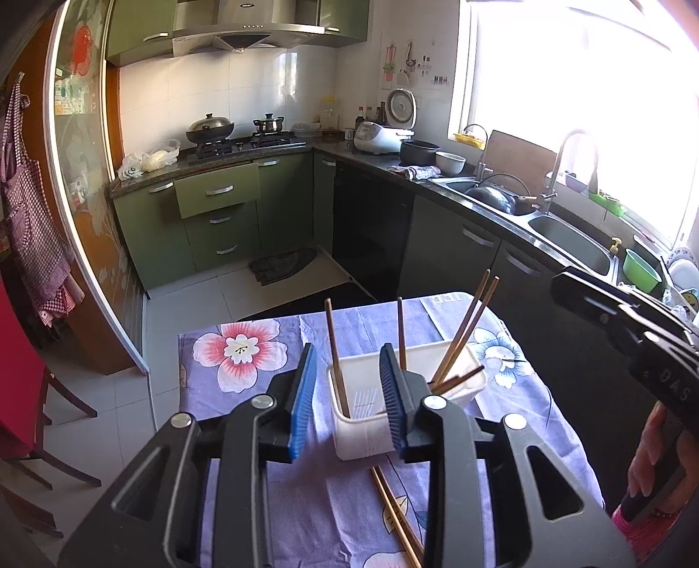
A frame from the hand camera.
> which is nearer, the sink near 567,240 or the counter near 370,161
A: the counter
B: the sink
B
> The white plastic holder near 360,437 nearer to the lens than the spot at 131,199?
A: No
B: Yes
B
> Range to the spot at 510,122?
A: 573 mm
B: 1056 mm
B
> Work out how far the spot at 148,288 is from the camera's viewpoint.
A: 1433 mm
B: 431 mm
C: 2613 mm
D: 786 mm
A
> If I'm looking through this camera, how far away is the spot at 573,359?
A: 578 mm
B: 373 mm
A
